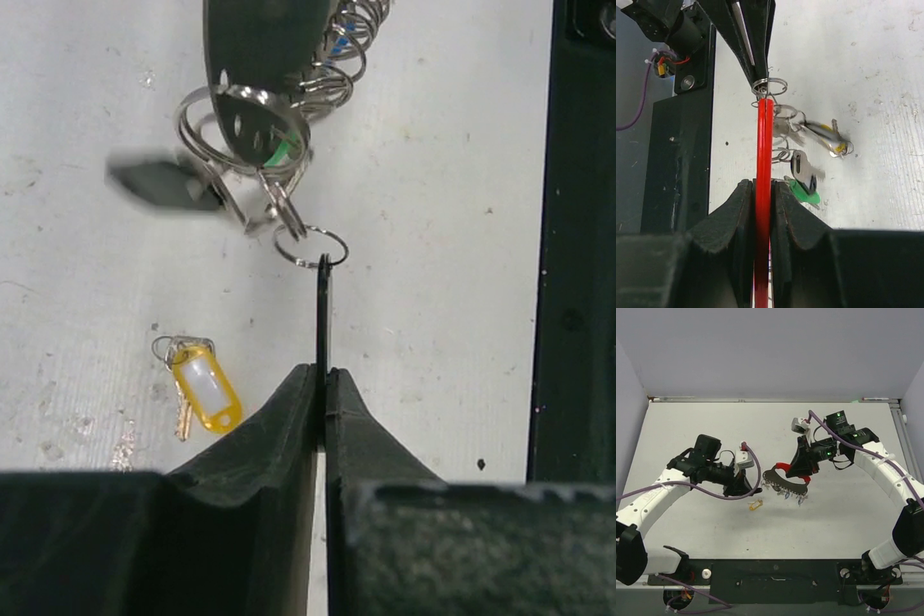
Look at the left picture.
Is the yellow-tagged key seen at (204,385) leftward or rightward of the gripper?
left
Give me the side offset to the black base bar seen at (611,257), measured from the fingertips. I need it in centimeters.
18.1cm to the right
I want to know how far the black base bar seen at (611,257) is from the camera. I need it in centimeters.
36.7cm
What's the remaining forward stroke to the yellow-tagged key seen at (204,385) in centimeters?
7.1cm
